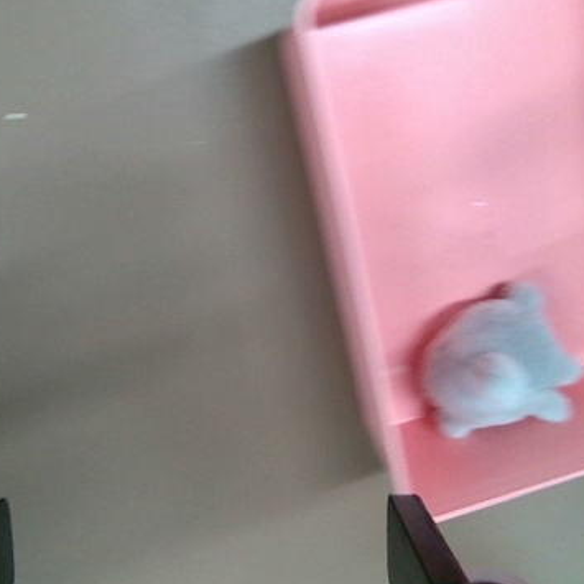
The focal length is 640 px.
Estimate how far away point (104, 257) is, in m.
0.419
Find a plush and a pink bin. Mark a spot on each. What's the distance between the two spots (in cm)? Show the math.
Plush: at (495, 367), depth ≈ 40.1 cm
Pink bin: at (528, 107), depth ≈ 42.9 cm
Gap across the image ≈ 17.5 cm
Depth gap = 42.9 - 40.1 = 2.8 cm
Total distance = √(gap across the image² + depth gap²) = √(17.5² + 2.8²) = 17.7 cm
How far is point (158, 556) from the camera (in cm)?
48.9
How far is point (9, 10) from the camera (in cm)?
37.1
